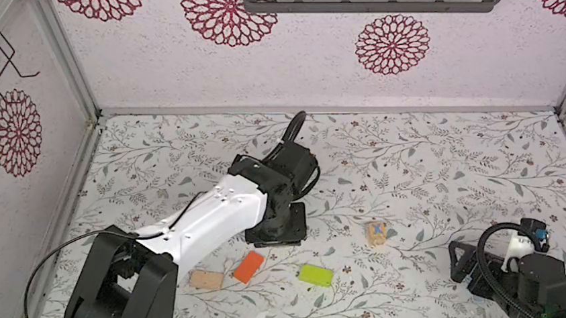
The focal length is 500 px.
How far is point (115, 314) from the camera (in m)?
0.496
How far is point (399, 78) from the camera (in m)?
1.235
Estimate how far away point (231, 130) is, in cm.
120.2
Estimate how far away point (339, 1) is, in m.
0.958
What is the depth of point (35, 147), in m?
1.045
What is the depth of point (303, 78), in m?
1.224
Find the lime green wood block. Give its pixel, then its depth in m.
(314, 274), 0.961 m
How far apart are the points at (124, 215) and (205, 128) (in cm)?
28.5
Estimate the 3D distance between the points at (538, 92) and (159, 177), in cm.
94.0
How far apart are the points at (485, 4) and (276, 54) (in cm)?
46.5
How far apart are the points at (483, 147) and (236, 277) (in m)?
0.644
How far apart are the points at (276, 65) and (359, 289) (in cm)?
55.3
